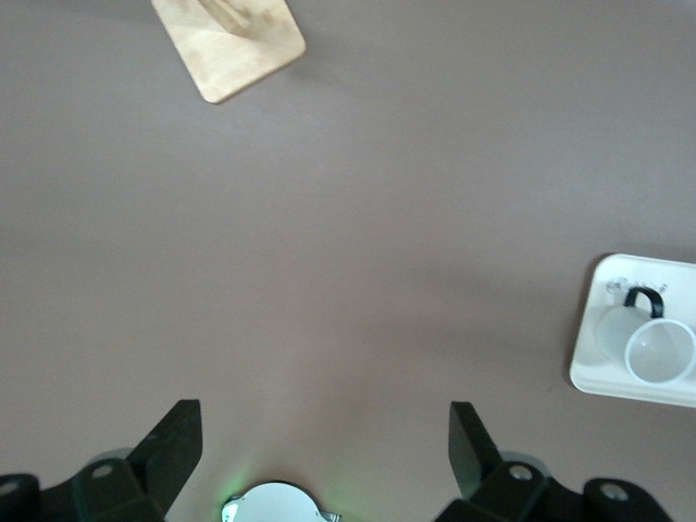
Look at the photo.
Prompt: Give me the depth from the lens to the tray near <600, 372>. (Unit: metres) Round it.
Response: The distance from the camera to the tray near <600, 372> is 0.66 m.

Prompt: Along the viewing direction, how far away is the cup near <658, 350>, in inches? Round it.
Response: The range from the camera to the cup near <658, 350> is 23 in.

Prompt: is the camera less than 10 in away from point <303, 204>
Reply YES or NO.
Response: NO

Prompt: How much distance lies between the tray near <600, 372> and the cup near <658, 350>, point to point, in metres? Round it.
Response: The direct distance between the tray near <600, 372> and the cup near <658, 350> works out to 0.09 m.

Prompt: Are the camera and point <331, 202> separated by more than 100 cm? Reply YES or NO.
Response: NO

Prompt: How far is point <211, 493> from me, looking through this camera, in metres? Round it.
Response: The camera is separated from point <211, 493> by 0.71 m.

